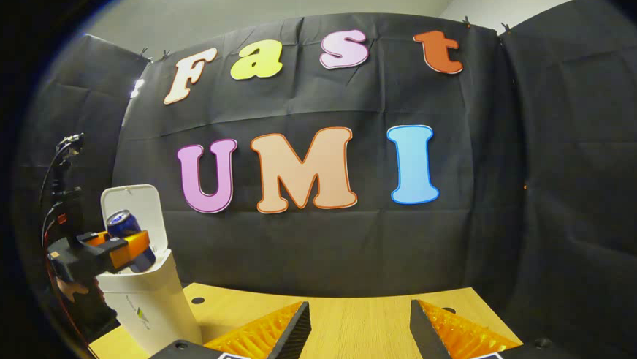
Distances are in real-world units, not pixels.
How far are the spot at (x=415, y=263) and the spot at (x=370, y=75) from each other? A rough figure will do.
Estimated: 815 millimeters.
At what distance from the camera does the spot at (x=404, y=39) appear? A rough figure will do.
Looks like 838 millimeters.
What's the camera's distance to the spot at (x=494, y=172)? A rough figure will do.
That's 708 millimeters.
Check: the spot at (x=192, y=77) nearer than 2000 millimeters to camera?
yep
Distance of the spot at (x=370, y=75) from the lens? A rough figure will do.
It's 842 millimeters away.
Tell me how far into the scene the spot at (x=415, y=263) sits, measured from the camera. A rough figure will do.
Around 749 millimeters.
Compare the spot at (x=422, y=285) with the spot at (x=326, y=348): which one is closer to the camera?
Going with the spot at (x=326, y=348).
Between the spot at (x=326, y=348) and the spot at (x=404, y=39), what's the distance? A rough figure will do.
The distance is about 1289 millimeters.
